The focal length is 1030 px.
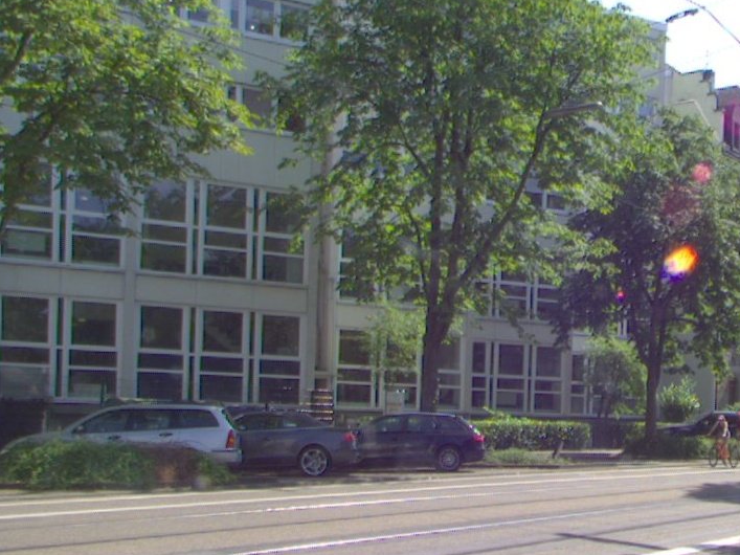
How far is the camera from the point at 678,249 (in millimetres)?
37111

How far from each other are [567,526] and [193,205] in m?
21.7

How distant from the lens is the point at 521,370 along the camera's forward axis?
4663 centimetres

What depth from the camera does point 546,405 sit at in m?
44.1

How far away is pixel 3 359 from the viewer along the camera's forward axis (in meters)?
30.5

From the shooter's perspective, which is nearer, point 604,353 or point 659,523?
point 659,523

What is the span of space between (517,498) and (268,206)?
17.9 meters

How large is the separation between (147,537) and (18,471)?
713cm

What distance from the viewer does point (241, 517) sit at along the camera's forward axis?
534 inches

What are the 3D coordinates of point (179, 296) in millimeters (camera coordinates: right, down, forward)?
(-5605, 647, 32238)

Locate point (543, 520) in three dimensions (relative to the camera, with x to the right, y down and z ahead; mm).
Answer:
(2409, 3234, 13862)

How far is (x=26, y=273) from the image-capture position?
30.9 meters

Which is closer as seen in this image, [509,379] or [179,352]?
[179,352]

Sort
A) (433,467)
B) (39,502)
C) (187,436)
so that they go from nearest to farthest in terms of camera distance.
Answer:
(39,502) → (187,436) → (433,467)

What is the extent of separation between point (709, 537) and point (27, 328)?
27892 mm

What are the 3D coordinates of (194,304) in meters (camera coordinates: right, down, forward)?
(-5.21, 0.86, 32.37)

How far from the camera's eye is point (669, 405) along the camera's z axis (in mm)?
48337

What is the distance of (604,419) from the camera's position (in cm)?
4472

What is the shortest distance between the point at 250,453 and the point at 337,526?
991 centimetres

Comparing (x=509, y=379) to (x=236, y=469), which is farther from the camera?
(x=509, y=379)

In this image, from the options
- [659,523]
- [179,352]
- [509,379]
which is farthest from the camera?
[509,379]

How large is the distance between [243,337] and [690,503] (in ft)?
73.3

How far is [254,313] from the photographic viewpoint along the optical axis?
33.1m
